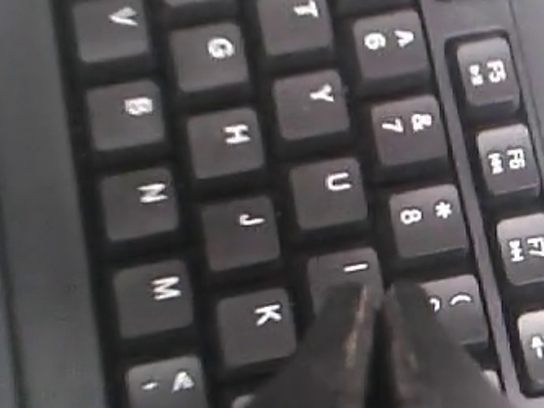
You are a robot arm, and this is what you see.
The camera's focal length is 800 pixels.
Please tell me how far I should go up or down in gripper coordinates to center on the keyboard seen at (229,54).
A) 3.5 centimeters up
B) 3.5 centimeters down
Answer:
A
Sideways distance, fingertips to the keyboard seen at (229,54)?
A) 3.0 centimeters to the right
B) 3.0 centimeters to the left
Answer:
B
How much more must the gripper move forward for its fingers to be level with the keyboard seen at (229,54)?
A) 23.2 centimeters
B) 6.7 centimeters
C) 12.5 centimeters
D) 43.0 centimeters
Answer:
B
